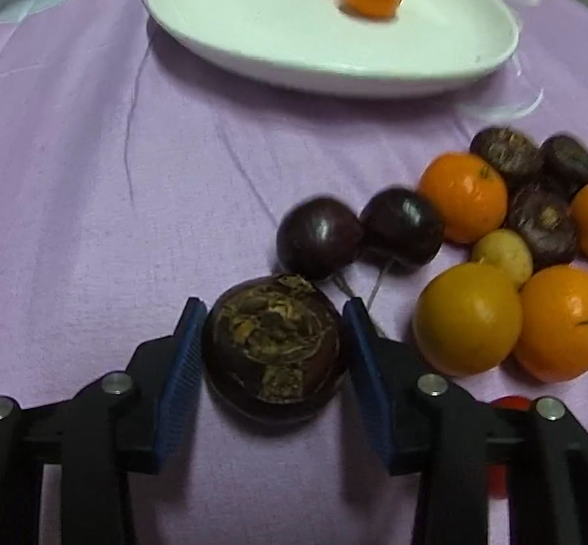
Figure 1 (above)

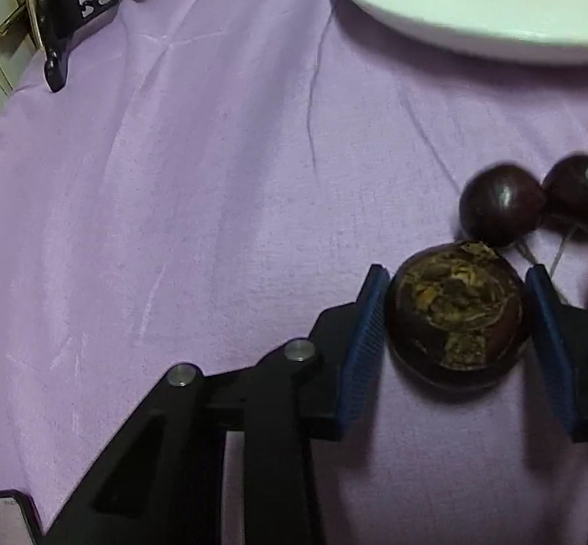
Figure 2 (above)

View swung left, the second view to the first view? no
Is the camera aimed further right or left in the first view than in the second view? right
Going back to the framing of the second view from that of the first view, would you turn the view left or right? left
